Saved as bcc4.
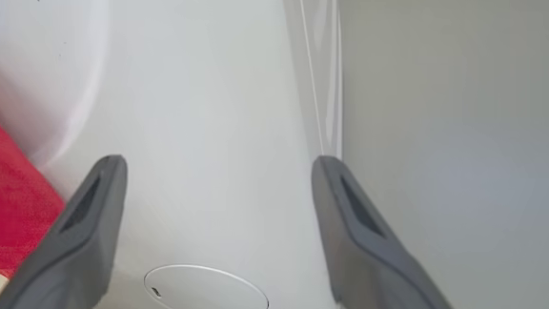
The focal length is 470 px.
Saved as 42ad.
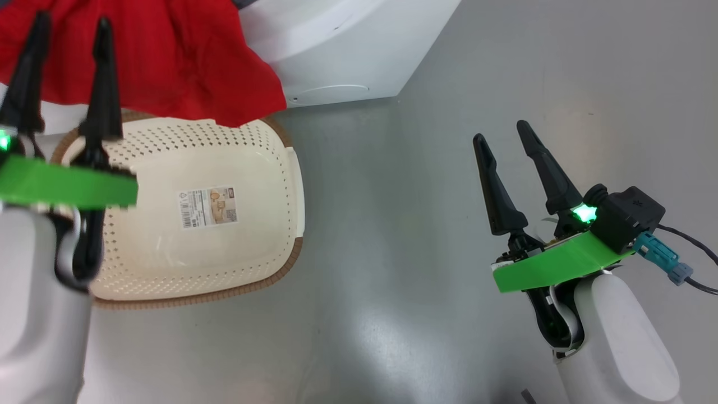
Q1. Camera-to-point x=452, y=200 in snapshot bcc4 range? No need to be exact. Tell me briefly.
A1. 20 inches from the camera.

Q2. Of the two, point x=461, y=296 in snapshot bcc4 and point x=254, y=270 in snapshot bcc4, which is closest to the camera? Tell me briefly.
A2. Point x=254, y=270 in snapshot bcc4 is closer.

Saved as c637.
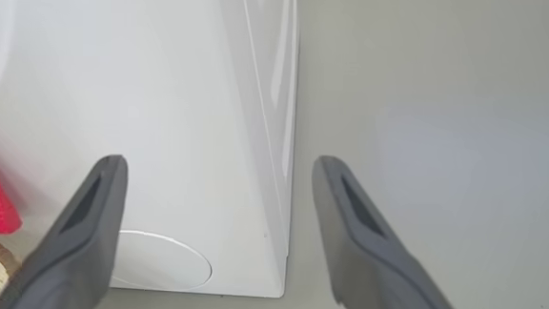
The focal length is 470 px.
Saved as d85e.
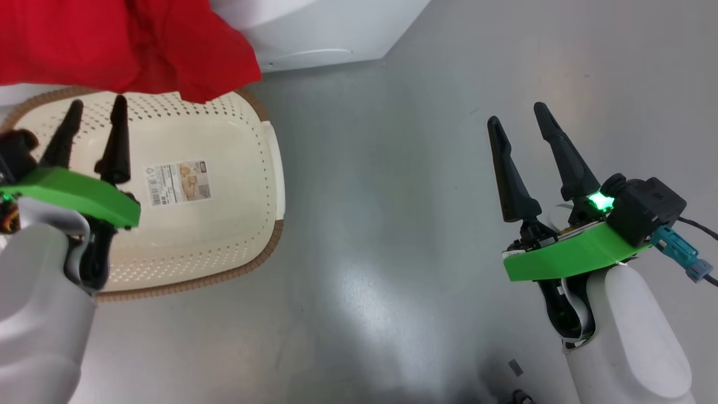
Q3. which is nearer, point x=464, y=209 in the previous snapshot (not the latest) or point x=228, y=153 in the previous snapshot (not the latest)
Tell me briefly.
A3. Point x=228, y=153 in the previous snapshot (not the latest) sits closer.

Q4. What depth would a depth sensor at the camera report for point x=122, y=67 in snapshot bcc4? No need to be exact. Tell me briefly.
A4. Maybe 9 inches.

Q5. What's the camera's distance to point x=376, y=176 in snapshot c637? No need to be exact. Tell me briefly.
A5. That's 20 inches.

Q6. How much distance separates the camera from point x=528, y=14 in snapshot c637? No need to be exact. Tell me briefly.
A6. 25 inches.

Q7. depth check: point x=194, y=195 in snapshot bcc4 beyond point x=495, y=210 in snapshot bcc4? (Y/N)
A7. N

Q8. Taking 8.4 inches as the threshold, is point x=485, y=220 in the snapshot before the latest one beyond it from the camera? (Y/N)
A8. Y

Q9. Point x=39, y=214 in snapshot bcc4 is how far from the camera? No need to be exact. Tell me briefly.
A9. Roughly 12 inches from the viewpoint.

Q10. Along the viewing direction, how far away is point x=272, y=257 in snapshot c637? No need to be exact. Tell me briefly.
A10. 14 inches from the camera.

